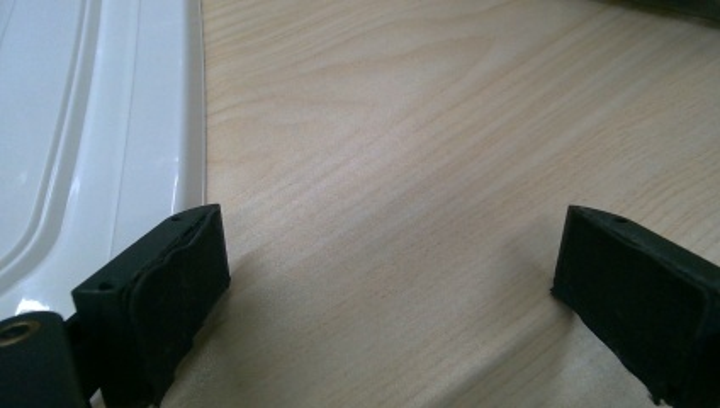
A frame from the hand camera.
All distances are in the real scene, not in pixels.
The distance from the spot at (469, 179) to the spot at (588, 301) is 5.1 cm.
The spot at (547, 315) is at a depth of 10.0 cm.
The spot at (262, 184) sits 11.8 cm from the camera.
